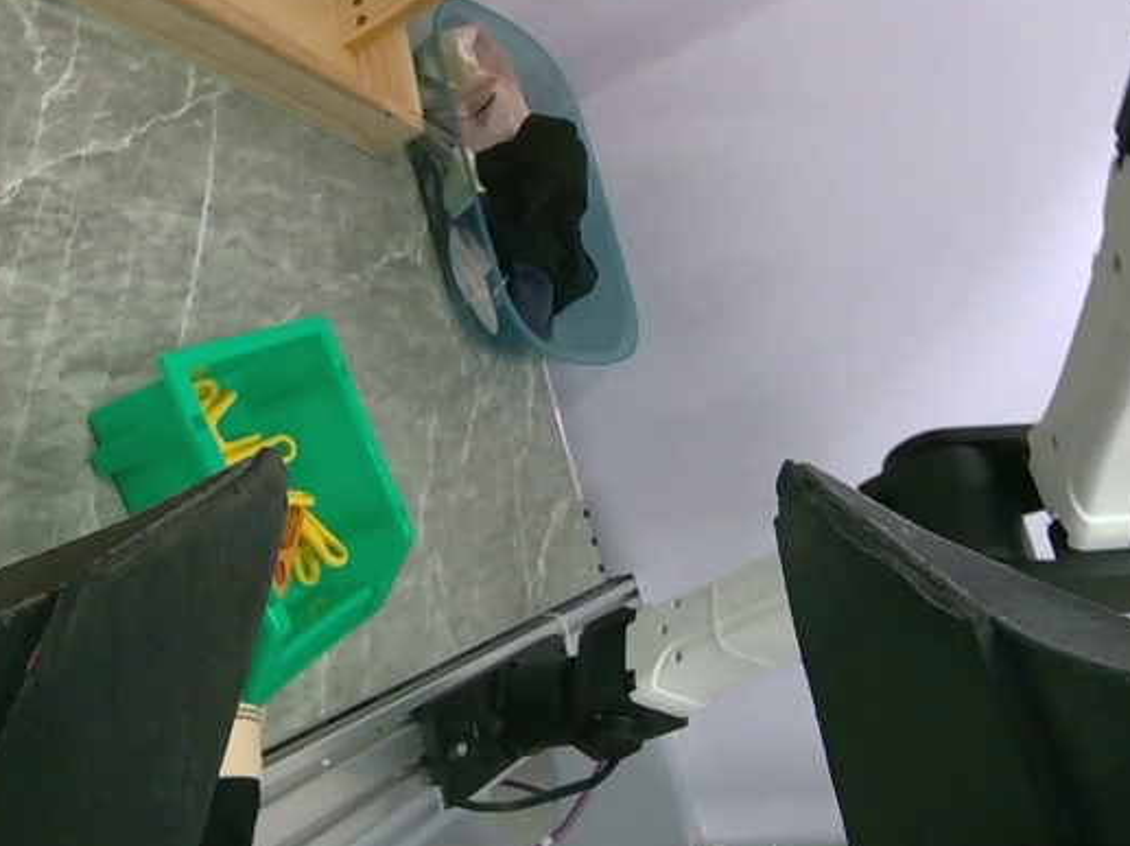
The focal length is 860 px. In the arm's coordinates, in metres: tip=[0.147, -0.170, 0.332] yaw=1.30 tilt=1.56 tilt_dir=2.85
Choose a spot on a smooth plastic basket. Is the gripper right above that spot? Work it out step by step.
Smooth plastic basket: at (291, 377)
Spot straight below the gripper: left of the picture
Error right in the picture ~ 0.151 m
Error up in the picture ~ 0.226 m
Picture right, in the arm's axes = (cos(yaw), sin(yaw)) = (cos(1.30), sin(1.30)) = (0.267, 0.964)
Picture up, in the arm's axes = (-sin(yaw), cos(yaw)) = (-0.964, 0.267)
Move = error right * picture right + error up * picture up = 0.151 * (0.267, 0.964) + 0.226 * (-0.964, 0.267) = (-0.178, 0.206) m
Target = tip + move = (0.147, -0.170) + (-0.178, 0.206) = (-0.031, 0.036) m
Length of the move = sqrt((-0.178)**2 + 0.206**2) = 0.272 m
Lined up (within 0.02 m)? 0.272 >= 0.02, so no
